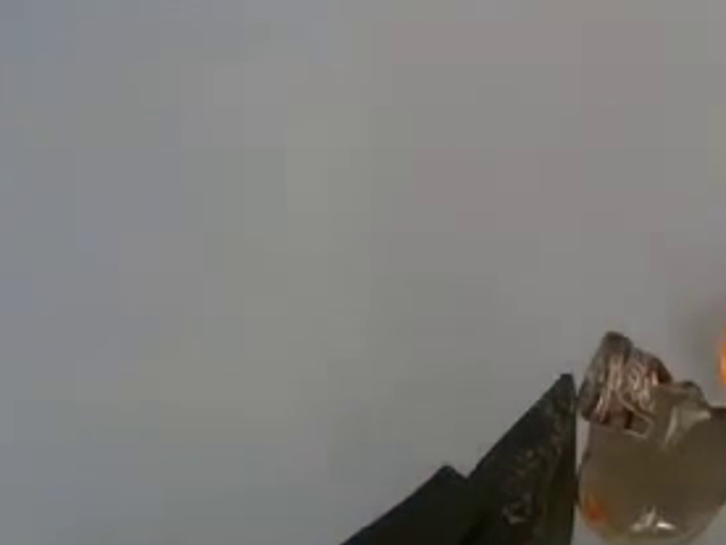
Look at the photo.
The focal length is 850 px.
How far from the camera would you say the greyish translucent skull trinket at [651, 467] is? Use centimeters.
9.1
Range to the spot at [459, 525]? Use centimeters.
6.5
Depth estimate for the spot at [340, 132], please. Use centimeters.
14.3
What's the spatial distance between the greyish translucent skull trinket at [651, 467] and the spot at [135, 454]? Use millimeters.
78
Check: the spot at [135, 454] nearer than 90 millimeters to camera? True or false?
false
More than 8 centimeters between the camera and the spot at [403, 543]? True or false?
false
